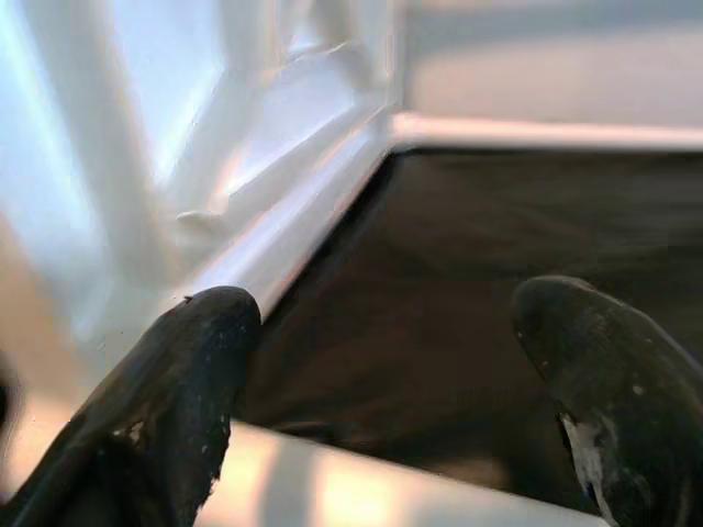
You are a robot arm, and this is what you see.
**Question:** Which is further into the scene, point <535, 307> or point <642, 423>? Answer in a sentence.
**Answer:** Between point <642, 423> and point <535, 307>, the one that lies farther from the camera is point <535, 307>.

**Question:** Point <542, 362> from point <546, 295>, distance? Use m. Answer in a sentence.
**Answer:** Point <542, 362> and point <546, 295> sit about 0.014 metres from each other.

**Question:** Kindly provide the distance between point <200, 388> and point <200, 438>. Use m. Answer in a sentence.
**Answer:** The straight-line distance between point <200, 388> and point <200, 438> is 0.009 metres.

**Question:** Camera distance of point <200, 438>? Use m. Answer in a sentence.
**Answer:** The distance from the camera to point <200, 438> is 0.071 metres.

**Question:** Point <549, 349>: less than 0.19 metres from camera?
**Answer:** yes

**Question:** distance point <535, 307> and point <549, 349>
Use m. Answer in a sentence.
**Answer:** distance from point <535, 307> to point <549, 349> is roughly 0.009 metres

